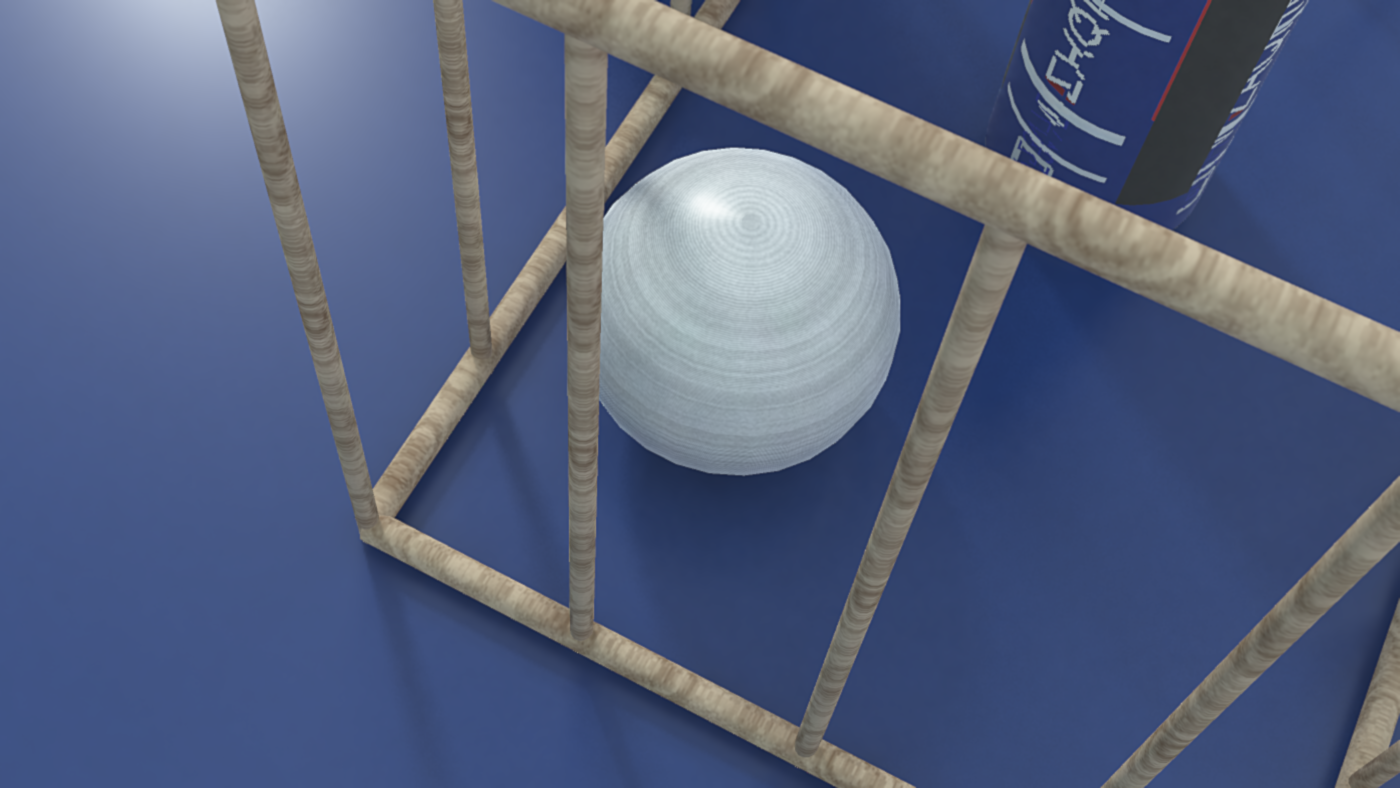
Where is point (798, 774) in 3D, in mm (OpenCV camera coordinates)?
(20, 76, 350)

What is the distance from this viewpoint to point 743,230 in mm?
330

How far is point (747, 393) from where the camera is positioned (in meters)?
0.331

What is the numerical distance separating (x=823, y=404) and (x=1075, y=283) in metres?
0.099

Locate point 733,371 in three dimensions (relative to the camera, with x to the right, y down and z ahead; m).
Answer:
(0.006, -0.004, 0.329)

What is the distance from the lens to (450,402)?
37.5 centimetres

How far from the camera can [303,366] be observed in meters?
0.386

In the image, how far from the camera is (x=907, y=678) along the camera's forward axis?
0.361 m

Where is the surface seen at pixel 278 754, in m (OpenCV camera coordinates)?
(-0.083, 0.071, 0.345)

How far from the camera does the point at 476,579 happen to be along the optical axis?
356mm

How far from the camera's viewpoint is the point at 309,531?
0.368m

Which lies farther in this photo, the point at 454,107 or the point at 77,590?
the point at 77,590

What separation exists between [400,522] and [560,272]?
0.240 feet

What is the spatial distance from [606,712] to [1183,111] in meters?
0.171

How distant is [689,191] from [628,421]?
4.7 centimetres

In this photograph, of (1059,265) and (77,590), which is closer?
(77,590)

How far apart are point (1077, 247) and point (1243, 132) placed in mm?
280

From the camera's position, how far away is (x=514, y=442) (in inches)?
14.97

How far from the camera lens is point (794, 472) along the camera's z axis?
0.381 meters

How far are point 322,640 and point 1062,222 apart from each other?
22.4cm

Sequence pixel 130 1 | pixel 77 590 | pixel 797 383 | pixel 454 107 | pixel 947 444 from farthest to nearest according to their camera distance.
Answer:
1. pixel 130 1
2. pixel 947 444
3. pixel 77 590
4. pixel 797 383
5. pixel 454 107

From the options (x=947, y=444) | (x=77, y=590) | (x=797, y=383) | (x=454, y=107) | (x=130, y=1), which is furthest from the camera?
(x=130, y=1)
